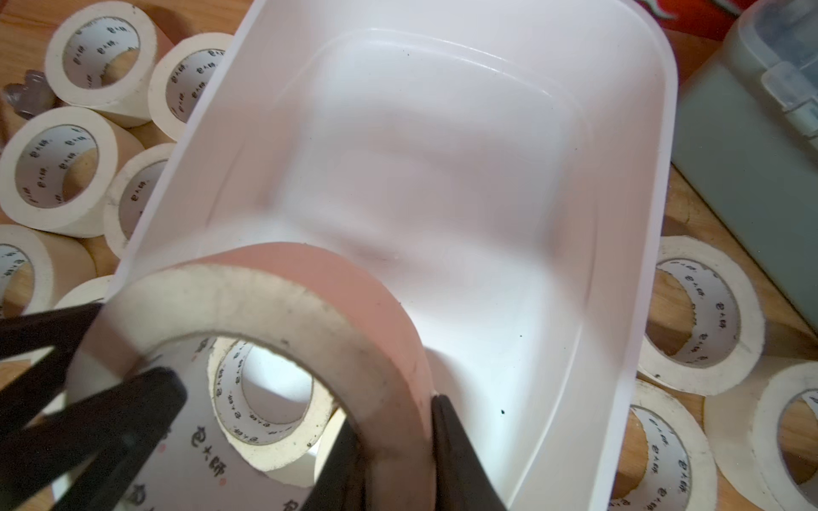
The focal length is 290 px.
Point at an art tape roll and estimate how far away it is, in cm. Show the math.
Position in the image: (717, 357)
Edge pixels: (693, 392), (719, 251)
Size in pixels = √((719 - 693)² + (392 - 251)²) = 143 px
Real size ≈ 11.1 cm
Distance = focal length × real size / size in pixels = 290 × 11.1 / 143 = 22.5 cm
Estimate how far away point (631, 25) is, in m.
0.22
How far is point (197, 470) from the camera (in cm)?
10.9
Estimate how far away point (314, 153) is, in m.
0.30
